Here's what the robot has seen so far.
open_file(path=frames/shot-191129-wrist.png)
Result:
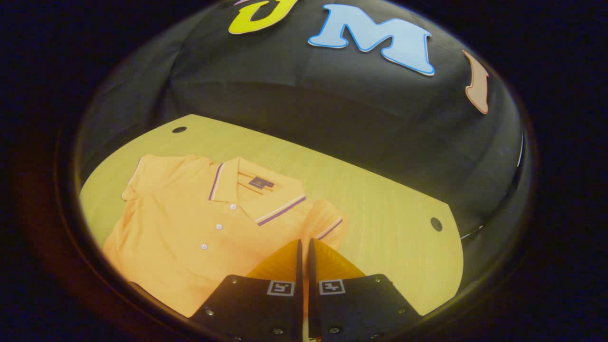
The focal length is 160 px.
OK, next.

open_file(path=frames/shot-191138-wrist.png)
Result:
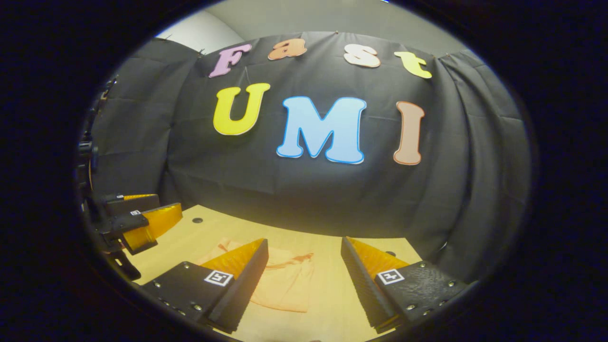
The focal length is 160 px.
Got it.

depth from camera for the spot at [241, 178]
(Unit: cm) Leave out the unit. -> 64.4
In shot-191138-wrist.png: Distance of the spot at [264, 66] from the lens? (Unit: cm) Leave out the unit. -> 59.3
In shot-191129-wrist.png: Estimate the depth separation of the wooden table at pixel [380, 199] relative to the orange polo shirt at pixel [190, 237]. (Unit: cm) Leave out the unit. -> 15.5
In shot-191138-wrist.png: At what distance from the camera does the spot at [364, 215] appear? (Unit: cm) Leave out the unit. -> 58.8
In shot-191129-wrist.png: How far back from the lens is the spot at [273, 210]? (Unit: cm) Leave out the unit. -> 22.2
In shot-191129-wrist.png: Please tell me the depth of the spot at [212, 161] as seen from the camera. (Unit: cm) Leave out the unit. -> 27.4
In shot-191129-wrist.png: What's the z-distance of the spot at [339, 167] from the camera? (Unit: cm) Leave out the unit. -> 36.8
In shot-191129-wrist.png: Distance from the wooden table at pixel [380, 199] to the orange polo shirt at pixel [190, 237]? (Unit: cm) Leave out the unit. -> 35.6
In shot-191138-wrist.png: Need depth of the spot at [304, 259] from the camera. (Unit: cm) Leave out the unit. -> 43.0
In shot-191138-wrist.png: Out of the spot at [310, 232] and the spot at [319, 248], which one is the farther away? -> spot at [310, 232]
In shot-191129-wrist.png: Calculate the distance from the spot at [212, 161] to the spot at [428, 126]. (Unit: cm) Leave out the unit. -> 55.0
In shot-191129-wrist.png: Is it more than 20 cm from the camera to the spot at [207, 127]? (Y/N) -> Y
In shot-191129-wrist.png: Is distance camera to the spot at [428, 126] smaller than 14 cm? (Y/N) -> N
